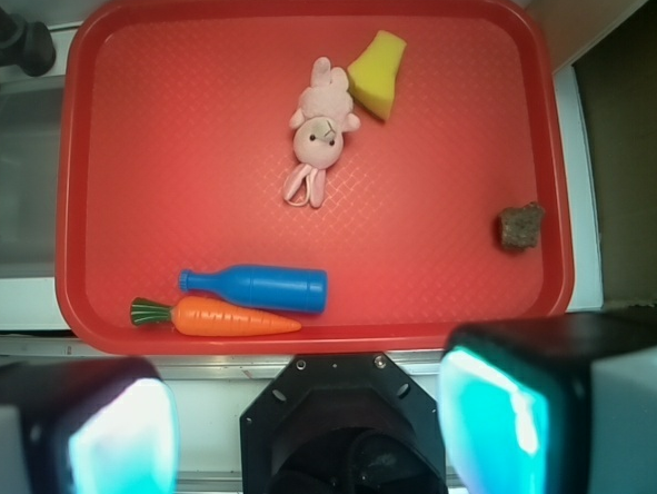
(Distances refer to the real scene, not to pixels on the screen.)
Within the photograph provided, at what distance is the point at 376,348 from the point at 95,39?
0.350m

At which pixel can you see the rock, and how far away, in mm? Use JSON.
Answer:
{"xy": [520, 226], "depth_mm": 282}

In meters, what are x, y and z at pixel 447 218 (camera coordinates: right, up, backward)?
(0.098, 0.023, -0.305)

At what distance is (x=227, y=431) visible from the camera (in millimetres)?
278

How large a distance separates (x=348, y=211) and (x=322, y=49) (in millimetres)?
143

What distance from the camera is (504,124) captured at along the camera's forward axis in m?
0.316

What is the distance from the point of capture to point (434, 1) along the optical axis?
1.025 feet

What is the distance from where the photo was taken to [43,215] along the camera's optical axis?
0.284m

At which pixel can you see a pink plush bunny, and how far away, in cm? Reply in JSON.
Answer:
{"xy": [320, 130], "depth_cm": 27.5}

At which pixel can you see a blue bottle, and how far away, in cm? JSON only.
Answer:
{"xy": [256, 289], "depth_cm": 26.6}

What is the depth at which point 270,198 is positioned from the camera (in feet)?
0.970

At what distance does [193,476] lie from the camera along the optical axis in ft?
0.895

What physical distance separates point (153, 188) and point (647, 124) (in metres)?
0.389

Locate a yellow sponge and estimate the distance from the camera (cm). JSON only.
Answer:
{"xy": [377, 73], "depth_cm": 28.3}

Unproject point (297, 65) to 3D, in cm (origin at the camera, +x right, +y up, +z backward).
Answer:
(-2.6, 15.4, -30.7)

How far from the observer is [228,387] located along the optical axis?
0.924ft

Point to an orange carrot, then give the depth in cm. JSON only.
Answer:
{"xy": [222, 316], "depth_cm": 26.7}

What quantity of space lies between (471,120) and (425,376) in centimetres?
21.7

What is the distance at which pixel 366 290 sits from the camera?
29.5cm
